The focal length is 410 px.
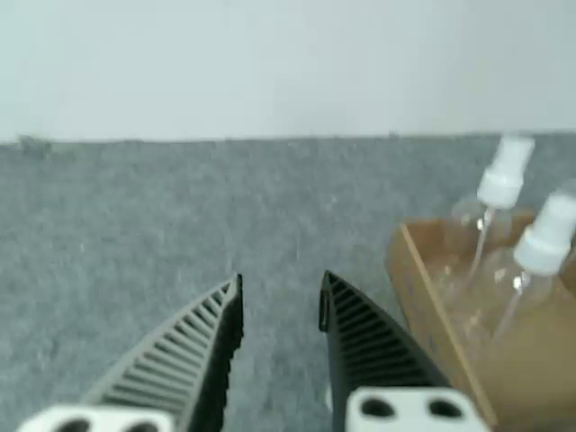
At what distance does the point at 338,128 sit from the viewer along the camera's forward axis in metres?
0.438

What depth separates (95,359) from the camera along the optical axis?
0.262m

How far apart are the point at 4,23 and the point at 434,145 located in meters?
0.408

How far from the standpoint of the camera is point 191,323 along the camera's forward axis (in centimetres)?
10.2

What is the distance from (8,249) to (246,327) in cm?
19.4

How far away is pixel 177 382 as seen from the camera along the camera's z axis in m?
0.083

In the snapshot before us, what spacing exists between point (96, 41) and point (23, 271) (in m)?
0.205

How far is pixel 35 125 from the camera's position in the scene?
40.4 cm

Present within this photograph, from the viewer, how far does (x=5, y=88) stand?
1.247ft

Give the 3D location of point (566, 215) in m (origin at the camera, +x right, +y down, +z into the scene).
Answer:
(0.132, -0.002, 0.193)

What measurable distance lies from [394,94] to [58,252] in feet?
1.127

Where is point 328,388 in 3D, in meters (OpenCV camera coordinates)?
(0.026, 0.106, 0.257)

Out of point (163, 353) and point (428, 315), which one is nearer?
point (163, 353)

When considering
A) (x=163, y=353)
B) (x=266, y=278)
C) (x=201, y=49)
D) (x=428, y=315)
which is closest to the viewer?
(x=163, y=353)

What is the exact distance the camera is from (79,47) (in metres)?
0.361

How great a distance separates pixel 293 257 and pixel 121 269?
0.130 m

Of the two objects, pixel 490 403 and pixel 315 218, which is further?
pixel 315 218

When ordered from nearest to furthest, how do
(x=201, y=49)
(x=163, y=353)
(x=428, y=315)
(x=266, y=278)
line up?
(x=163, y=353) → (x=428, y=315) → (x=266, y=278) → (x=201, y=49)

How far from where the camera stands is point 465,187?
375 millimetres

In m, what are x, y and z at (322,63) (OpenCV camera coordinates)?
(0.034, -0.151, 0.392)

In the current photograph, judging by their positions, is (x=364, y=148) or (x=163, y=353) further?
(x=364, y=148)

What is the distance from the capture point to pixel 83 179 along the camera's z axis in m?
0.359
